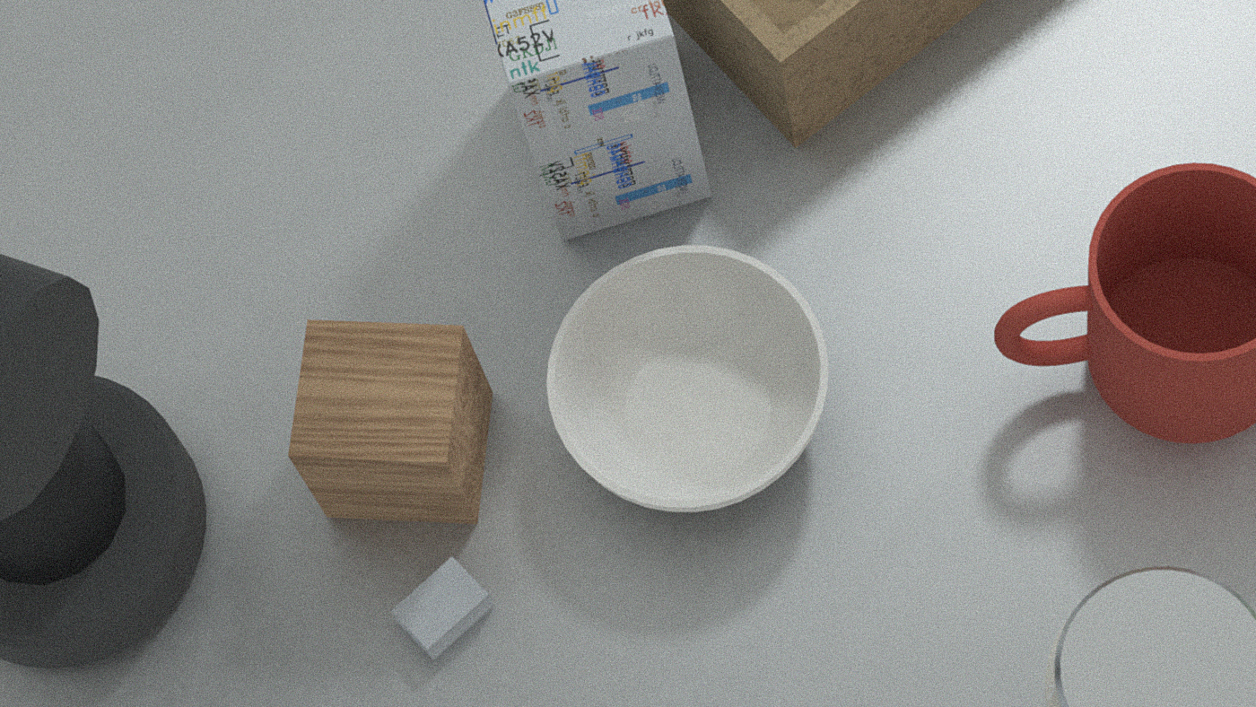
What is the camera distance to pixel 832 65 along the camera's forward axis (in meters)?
1.257

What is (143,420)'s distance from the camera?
4.082 ft

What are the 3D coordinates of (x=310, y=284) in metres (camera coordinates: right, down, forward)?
(-0.130, -0.028, 1.297)

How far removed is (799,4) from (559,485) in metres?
0.231

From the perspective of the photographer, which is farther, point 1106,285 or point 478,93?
point 478,93

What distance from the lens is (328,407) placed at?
1199 millimetres

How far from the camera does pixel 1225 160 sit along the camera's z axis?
4.156ft

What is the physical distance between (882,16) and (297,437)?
286mm

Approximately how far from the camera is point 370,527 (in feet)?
4.109

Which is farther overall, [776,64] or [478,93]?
[478,93]

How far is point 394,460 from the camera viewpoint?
118.7 cm

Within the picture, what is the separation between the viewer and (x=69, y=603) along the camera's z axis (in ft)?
3.997

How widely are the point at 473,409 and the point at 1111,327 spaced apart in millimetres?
250

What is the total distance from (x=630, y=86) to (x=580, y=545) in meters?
0.184

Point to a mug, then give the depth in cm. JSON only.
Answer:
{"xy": [1169, 297], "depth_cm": 124.3}

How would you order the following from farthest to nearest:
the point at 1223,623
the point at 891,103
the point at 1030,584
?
the point at 891,103, the point at 1030,584, the point at 1223,623

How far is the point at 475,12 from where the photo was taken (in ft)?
4.385

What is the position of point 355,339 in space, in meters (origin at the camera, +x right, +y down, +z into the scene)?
(-0.104, -0.005, 1.208)
